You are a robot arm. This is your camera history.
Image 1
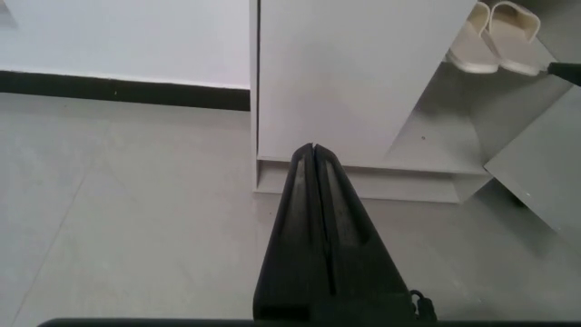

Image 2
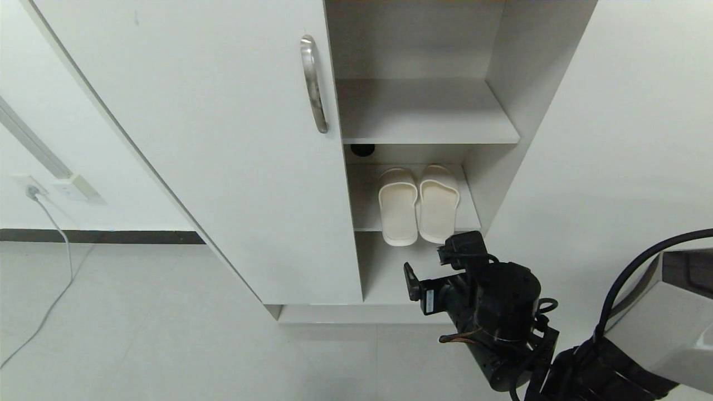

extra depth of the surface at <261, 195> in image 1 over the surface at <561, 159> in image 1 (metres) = 0.174
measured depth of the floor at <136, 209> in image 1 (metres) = 0.526
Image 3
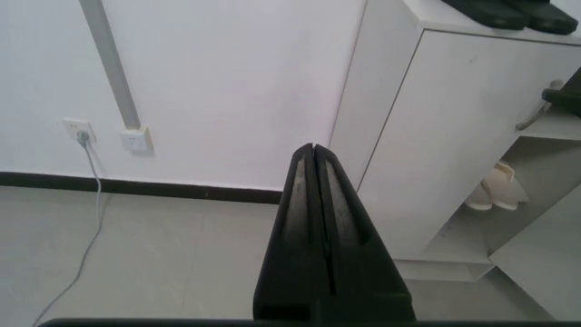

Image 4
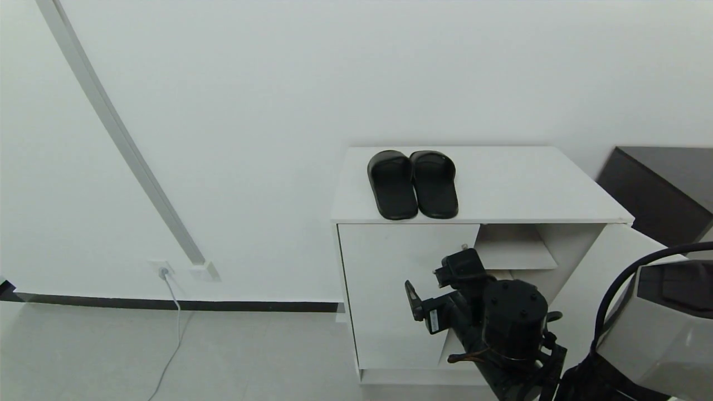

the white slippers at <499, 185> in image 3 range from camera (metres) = 0.628
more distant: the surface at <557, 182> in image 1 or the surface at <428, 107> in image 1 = surface at <428, 107> in image 1
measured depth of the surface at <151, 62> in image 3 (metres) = 0.585
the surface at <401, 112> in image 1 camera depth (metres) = 0.394
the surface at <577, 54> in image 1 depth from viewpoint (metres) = 0.363
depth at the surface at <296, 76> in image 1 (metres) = 0.348
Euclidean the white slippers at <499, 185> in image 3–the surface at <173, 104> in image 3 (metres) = 0.725
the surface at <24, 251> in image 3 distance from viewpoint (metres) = 0.718
